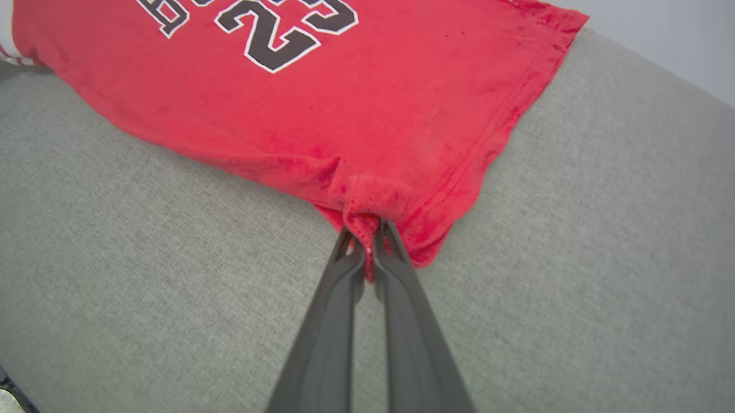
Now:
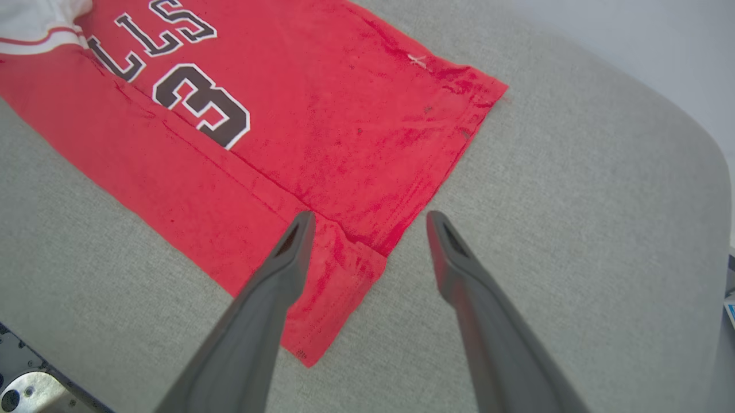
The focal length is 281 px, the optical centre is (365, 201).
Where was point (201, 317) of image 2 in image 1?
[196, 306]
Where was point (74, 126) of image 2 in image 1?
[87, 76]
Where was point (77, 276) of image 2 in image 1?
[49, 242]
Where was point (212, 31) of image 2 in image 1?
out of view
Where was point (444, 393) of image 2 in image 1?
out of view
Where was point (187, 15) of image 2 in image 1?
out of view
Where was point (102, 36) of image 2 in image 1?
out of view
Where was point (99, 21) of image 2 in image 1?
out of view
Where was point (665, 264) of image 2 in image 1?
out of view
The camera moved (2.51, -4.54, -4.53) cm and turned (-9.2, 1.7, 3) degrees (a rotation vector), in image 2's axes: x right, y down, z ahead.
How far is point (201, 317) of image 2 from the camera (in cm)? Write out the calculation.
In image 1: (196, 306)
Lens distortion: small
With the camera's turn undone = (196, 306) rotated by (9.2, -1.7, -3) degrees = (197, 267)
Parallax in y = 267 - 317 = -50 px
Pixels from centre = 267 - 201 = 66 px
Depth = (focal length * move down - pixels from centre * move ahead) / parallax = (281 * (-4.54) - 66 * (-4.53)) / (-50) = (-1275.74 - (-298.98)) / (-50) = -976.76 / (-50) = 19.5 cm
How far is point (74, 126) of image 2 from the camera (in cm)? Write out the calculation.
In image 1: (87, 76)
Lens distortion: too large to triangulate
Estimated depth: about 20.7 cm
